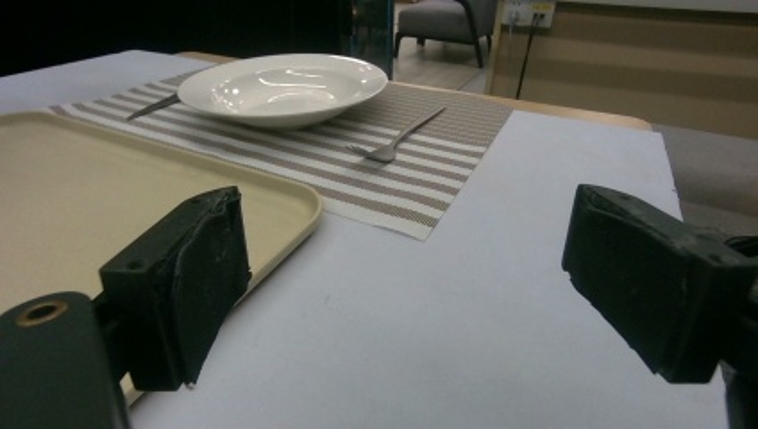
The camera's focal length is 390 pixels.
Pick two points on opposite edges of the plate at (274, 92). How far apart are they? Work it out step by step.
Physical span ≈ 20.0 cm
Edges: (179, 91), (381, 91)
Apparent span = 381 - 179 = 202 px
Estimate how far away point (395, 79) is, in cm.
301.3
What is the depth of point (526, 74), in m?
1.465
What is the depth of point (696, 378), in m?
0.070
